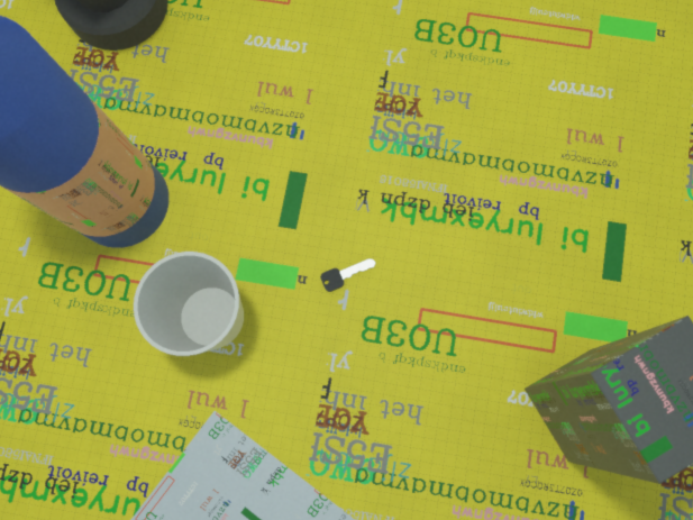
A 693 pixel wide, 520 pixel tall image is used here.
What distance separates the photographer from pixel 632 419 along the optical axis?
377 mm

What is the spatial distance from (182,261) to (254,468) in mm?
185

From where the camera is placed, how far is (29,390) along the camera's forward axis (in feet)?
2.009

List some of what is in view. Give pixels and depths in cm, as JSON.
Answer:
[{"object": "box", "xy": [643, 403], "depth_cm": 37.9}, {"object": "cup", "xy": [188, 304], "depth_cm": 61.6}, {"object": "key", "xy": [339, 276], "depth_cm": 61.3}]

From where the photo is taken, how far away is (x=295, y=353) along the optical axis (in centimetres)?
60.4

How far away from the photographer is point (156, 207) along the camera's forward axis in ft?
2.023

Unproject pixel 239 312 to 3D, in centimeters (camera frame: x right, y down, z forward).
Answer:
(-8.6, 4.3, 55.9)

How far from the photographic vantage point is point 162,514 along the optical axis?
581 mm

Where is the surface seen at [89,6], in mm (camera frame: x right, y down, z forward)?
(-233, -231, 645)

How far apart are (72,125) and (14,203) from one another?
238 millimetres

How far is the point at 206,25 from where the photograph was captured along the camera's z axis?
682mm

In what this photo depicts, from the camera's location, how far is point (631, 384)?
15.02 inches

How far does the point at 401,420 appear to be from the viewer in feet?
1.919
